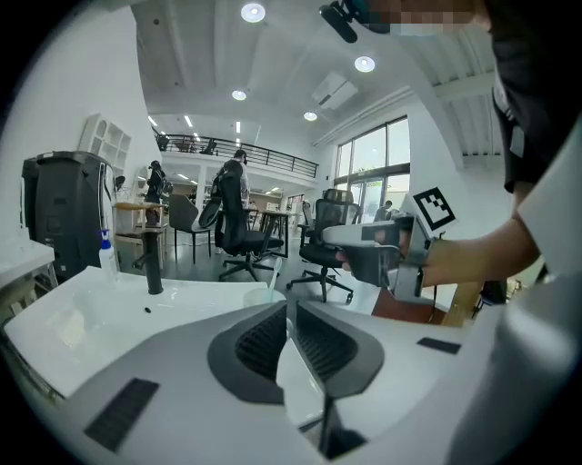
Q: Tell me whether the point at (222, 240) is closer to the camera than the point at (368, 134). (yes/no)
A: yes
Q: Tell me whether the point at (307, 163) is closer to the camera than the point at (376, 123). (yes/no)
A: no
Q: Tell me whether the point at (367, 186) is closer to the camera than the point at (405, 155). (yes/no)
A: no
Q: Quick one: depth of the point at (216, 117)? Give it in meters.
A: approximately 5.02 m
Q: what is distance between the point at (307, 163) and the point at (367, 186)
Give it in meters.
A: approximately 3.59 m
